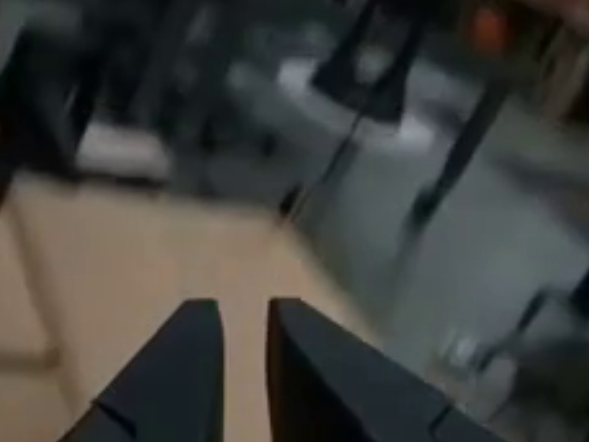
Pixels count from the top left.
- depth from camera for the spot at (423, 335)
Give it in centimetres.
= 263.7
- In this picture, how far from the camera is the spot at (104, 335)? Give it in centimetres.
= 41.0
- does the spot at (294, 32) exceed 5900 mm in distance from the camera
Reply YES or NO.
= NO.
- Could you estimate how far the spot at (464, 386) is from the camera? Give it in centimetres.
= 247.3
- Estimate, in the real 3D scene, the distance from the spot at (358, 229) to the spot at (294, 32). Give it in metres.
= 0.745
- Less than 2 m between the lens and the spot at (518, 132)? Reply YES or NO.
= NO.
